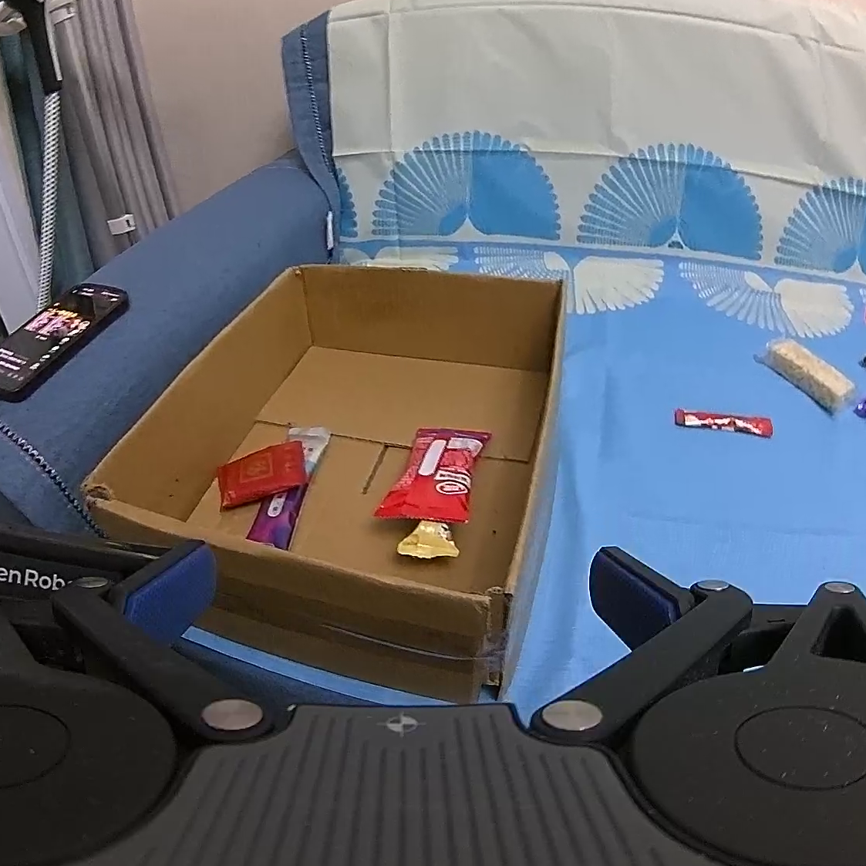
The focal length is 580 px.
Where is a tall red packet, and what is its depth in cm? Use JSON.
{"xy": [256, 475], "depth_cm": 45.3}
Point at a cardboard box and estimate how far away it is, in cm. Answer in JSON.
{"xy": [376, 357], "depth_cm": 61.0}
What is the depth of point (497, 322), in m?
0.547
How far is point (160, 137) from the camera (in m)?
1.051
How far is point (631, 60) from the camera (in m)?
0.626
